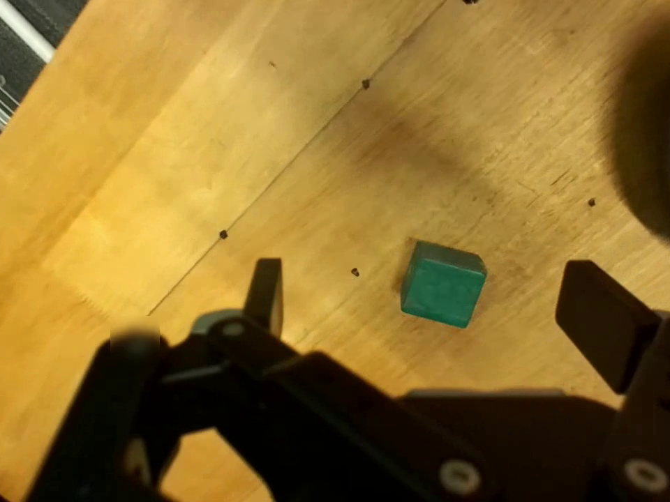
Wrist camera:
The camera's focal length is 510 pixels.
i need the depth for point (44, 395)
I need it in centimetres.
Estimated at 40.7 cm.
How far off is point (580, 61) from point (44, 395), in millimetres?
I get 446 mm.
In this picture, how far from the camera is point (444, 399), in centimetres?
Roughly 9.4 cm from the viewpoint.
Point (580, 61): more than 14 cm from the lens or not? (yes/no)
yes
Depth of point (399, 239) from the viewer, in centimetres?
It's roughly 33.0 cm from the lens.
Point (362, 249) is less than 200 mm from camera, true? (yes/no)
no
